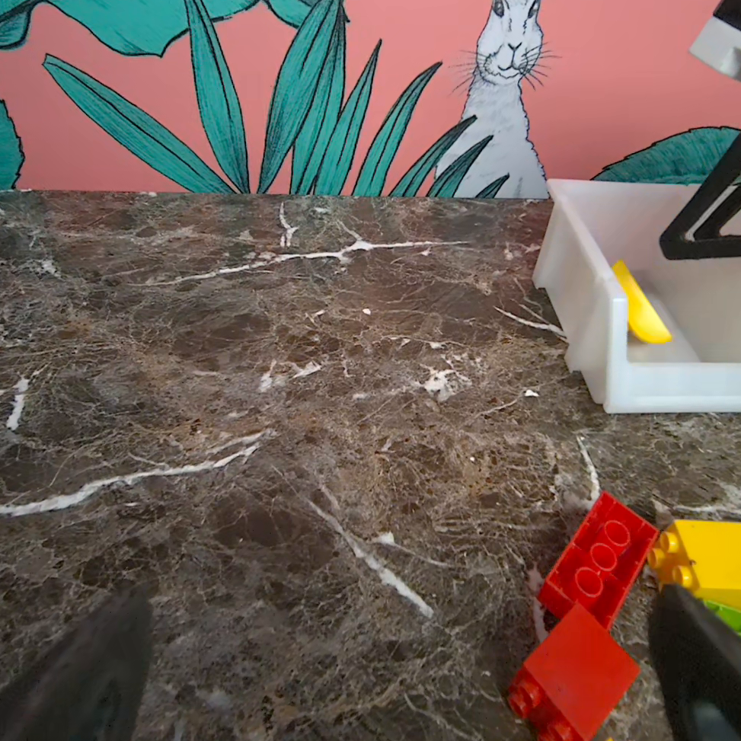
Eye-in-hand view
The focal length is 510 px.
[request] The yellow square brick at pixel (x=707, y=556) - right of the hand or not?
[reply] Yes.
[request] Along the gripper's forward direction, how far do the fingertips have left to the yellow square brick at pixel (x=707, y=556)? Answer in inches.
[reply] About 4.3 in.
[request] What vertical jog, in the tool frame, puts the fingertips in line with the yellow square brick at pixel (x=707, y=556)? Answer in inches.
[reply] Down by 4.6 in.
